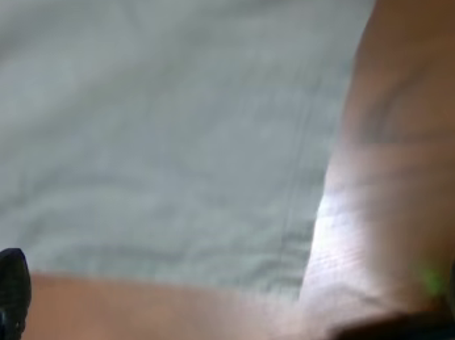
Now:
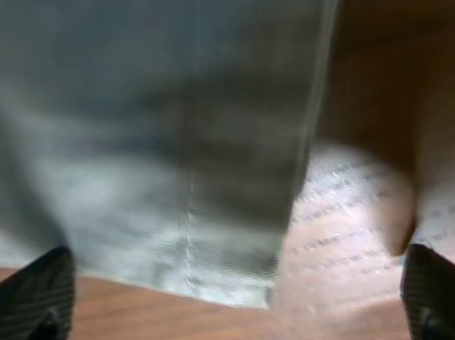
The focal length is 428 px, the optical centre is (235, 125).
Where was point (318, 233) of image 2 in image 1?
[317, 271]
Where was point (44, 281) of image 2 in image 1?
on the gripper
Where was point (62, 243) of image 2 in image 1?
on the gripper
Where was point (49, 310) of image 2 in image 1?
on the gripper
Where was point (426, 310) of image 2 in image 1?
on the gripper
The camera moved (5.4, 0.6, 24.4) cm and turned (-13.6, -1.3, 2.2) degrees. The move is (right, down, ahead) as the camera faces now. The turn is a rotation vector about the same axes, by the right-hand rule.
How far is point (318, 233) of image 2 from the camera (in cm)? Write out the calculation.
In image 1: (317, 271)
Lens distortion: small
With the camera's turn undone = (317, 271) rotated by (13.6, 1.3, -2.2) degrees = (326, 161)
Disparity in y = 161 - 233 = -72 px
Pixels from centre = 161 - 125 = 36 px
Depth = (focal length * move down - pixels from centre * move ahead) / disparity = (428 * 0.6 - 36 * 24.4) / (-72) = (256.8 - 878.4) / (-72) = -621.6 / (-72) = 8.6 cm
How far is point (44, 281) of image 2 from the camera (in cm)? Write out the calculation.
In image 1: it moves with the camera, so can't triangulate
Estimated depth ≈ 8.0 cm
